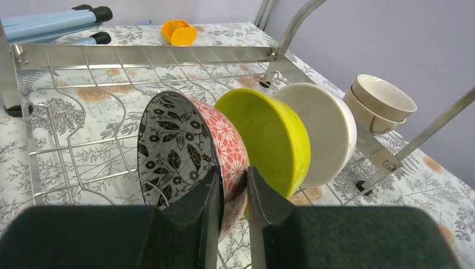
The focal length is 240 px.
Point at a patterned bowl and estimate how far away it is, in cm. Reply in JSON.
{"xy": [190, 141], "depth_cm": 19.7}
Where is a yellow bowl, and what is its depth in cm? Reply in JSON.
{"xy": [268, 123], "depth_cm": 22.1}
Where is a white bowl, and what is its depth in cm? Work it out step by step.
Pixel: (395, 111)
Edges: (354, 81), (410, 114)
Span in pixels = √((410 − 354)² + (114 − 81)²) = 65 px
True span ≈ 10.5 cm
Distance from the camera = focal length × true span ÷ span in pixels = 240 × 10.5 ÷ 65 = 38.8 cm
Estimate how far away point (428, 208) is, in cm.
38.3
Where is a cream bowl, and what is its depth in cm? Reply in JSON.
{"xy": [378, 125], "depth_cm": 42.0}
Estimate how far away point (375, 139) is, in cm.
33.0
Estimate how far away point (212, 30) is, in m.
0.586
